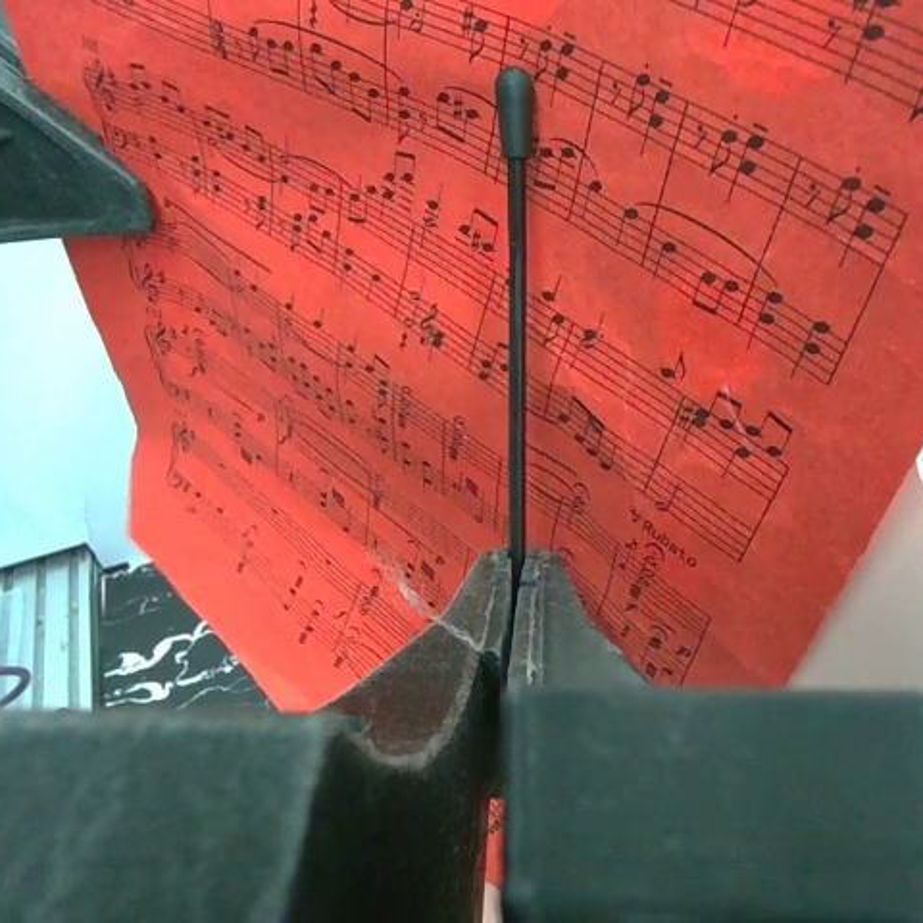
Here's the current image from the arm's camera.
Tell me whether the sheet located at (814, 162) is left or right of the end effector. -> Going by the photo, right.
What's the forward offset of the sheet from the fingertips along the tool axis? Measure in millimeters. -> Around 12 millimetres forward.
